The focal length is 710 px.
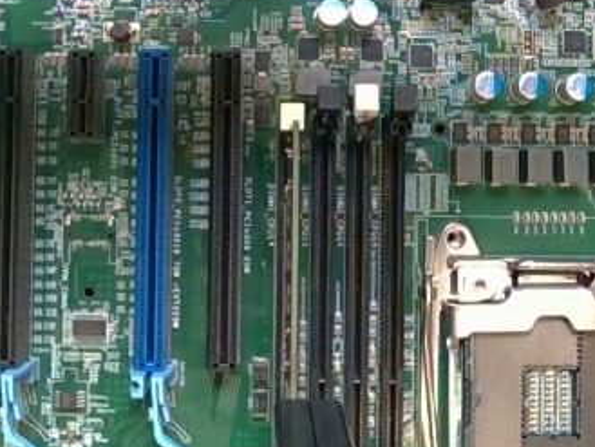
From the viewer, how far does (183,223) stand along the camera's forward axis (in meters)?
0.21

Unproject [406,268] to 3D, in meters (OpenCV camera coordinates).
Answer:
(0.032, 0.013, 0.215)

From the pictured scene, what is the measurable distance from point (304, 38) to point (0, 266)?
0.362 feet

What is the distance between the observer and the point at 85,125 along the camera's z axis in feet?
0.65

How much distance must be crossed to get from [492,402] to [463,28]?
4.39 inches

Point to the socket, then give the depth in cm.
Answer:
[556,391], 22.0 cm

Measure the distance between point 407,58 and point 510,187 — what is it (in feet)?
0.16

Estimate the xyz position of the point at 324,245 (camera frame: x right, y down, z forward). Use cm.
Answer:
(0.8, 0.6, 21.3)

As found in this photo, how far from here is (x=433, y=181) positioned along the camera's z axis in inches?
8.46

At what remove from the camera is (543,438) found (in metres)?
0.22

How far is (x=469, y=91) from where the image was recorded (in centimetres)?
21.1

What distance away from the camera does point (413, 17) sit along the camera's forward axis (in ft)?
0.69

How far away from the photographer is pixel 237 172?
207mm

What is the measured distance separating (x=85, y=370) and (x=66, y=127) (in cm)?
7.2

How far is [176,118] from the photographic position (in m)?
0.21
